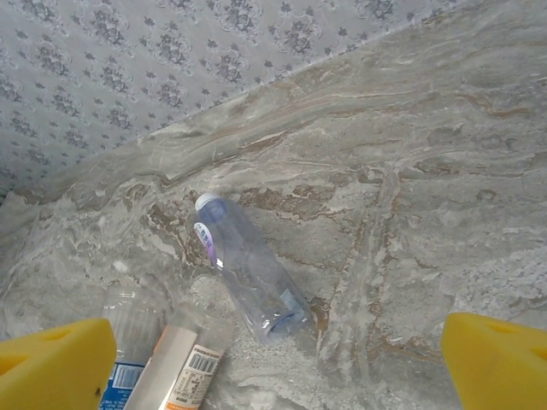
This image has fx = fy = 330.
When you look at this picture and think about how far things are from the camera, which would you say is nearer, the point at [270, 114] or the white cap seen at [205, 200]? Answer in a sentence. The white cap seen at [205, 200] is closer to the camera.
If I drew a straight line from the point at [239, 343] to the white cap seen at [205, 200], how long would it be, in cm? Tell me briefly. ~15.7 cm
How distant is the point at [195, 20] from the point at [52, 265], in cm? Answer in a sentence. That's roughly 43.1 cm.
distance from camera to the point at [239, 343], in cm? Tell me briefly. Roughly 31.9 cm.
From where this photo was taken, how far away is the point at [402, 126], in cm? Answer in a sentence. That's 35.7 cm.
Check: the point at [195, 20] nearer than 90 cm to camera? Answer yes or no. Yes
